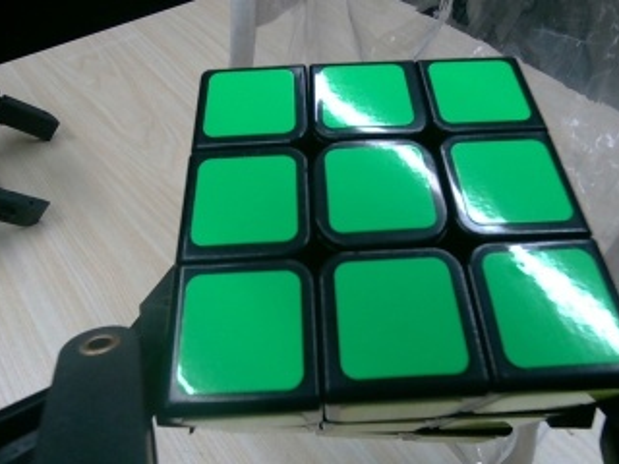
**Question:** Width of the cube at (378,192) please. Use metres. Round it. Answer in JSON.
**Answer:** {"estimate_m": 0.02}

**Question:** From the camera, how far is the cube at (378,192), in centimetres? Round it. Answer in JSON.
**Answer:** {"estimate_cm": 7}

